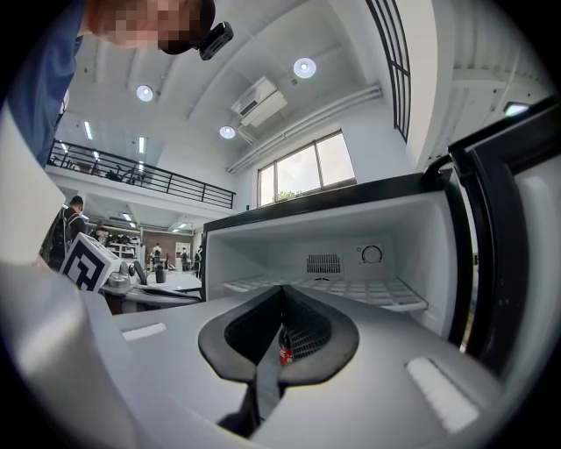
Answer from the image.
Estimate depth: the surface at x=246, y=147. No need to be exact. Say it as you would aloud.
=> five hundred eight centimetres
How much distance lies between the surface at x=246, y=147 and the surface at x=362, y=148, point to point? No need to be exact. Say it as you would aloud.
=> four hundred forty-two centimetres
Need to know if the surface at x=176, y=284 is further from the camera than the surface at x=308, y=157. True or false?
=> false
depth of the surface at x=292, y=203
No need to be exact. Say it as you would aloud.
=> sixteen centimetres
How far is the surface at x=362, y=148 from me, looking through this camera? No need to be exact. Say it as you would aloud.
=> two hundred fifty-nine centimetres
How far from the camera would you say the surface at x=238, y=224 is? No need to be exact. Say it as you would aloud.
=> twenty-one centimetres
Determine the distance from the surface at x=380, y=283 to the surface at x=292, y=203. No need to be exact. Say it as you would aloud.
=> twenty-four centimetres
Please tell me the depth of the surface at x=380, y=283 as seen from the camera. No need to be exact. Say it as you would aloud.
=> twenty-one centimetres
